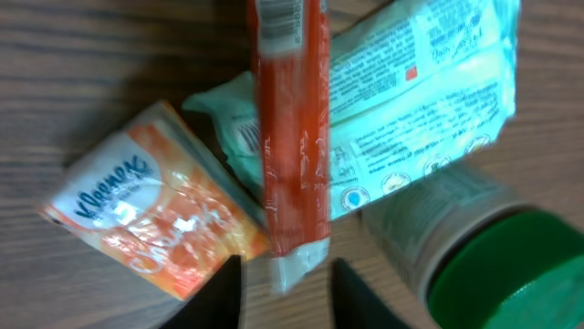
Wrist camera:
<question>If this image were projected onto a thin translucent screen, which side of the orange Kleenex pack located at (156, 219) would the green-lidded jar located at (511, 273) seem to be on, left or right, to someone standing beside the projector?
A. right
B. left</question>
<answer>A</answer>
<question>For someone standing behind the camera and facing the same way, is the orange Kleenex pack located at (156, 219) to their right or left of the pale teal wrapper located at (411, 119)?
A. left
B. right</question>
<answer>A</answer>
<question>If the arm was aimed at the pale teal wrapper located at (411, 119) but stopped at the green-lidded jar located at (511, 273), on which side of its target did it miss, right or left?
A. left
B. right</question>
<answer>B</answer>
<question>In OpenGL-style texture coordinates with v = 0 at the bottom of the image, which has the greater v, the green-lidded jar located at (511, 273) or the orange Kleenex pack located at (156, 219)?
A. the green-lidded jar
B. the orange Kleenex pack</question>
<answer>B</answer>
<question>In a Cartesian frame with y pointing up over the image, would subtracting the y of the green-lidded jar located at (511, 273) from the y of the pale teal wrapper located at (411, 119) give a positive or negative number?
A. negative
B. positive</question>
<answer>B</answer>
